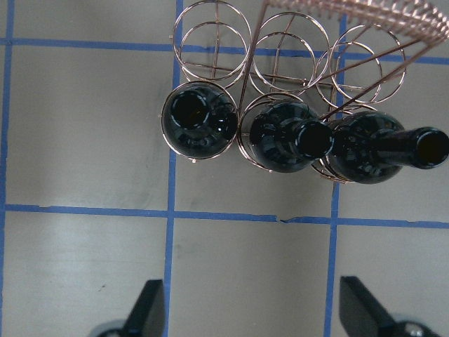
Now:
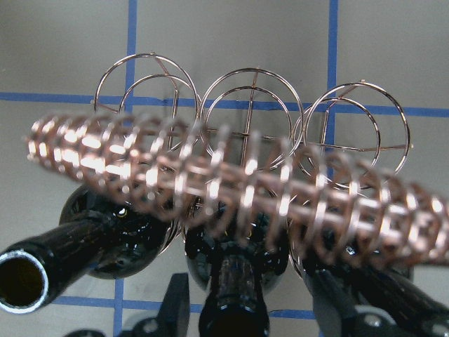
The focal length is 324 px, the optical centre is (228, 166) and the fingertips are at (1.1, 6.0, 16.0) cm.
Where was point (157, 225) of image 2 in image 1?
[233, 120]
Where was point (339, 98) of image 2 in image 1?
[351, 42]
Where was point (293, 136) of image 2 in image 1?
[316, 72]
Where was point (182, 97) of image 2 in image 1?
[221, 45]
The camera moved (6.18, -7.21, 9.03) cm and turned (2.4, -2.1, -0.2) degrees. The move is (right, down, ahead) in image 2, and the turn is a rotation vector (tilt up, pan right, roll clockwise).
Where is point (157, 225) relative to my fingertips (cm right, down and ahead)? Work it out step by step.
Same point in image 1: (233, 120)
Lens distortion: small
With the camera's turn undone = (233, 120) rotated by (-2.4, 2.1, 0.2) degrees = (245, 134)
Disparity in y = 134 - 225 = -91 px
Pixels from centre = 134 - 166 = -32 px
Depth = (focal length * move down - pixels from centre * move ahead) / disparity = (324 * (-7.21) - (-32) * 9.03) / (-91) = (-2336.04 - (-288.96)) / (-91) = -2047.08 / (-91) = 22.5 cm
Right of the camera = (x - centre x) * depth / focal length = (157 - 228) * 22.5 / 324 = -4.9 cm
Down from the camera = (y - centre y) * depth / focal length = (225 - 166) * 22.5 / 324 = 4.1 cm
From the fingertips = (right, down, depth) - fingertips = (-4.9, 4.1, 22.5) - (1.1, 6.0, 16.0) = (-6.0, -1.9, 6.5) cm
Would the fingertips close on that exact spot? no
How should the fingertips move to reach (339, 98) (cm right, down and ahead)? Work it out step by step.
Same point in image 1: (351, 42)
Lens distortion: small
With the camera's turn undone = (351, 42) rotated by (-2.4, 2.1, 0.2) degrees = (363, 56)
Disparity in y = 56 - 98 = -42 px
Pixels from centre = 56 - 166 = -110 px
Depth = (focal length * move down - pixels from centre * move ahead) / disparity = (324 * (-7.21) - (-110) * 9.03) / (-42) = (-2336.04 - (-993.3)) / (-42) = -1342.74 / (-42) = 32.0 cm
Right of the camera = (x - centre x) * depth / focal length = (339 - 228) * 32.0 / 324 = 11.0 cm
Down from the camera = (y - centre y) * depth / focal length = (98 - 166) * 32.0 / 324 = -6.7 cm
From the fingertips = (right, down, depth) - fingertips = (11.0, -6.7, 32.0) - (1.1, 6.0, 16.0) = (9.9, -12.7, 16.0) cm
Would the fingertips close on that exact spot? no
